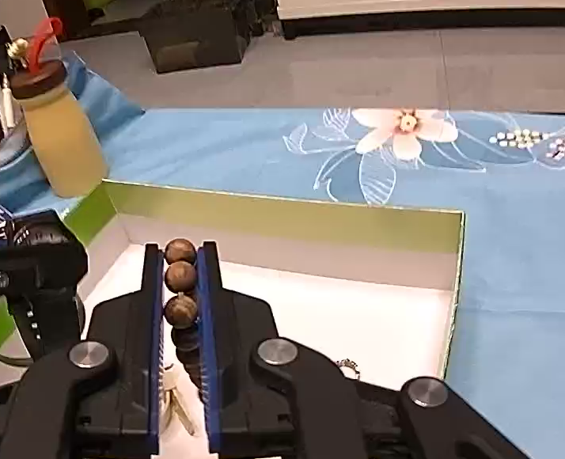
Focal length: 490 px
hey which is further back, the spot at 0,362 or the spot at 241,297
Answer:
The spot at 0,362.
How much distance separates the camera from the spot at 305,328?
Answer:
0.324 metres.
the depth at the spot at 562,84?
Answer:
1.296 metres.
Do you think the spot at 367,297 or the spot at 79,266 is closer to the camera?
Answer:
The spot at 79,266.
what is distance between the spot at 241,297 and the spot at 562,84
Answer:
1.549 metres.
